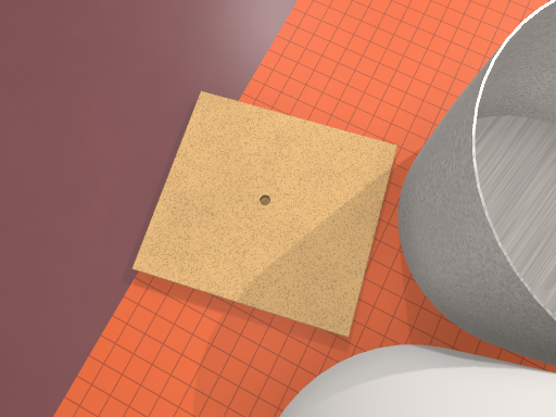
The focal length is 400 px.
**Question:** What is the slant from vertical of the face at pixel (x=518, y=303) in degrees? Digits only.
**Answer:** 0

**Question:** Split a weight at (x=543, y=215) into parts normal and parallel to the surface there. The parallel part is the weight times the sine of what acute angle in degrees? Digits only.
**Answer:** 0

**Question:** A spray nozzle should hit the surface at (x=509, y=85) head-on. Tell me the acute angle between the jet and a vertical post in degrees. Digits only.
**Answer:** 87

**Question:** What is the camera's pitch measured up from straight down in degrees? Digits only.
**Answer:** 13

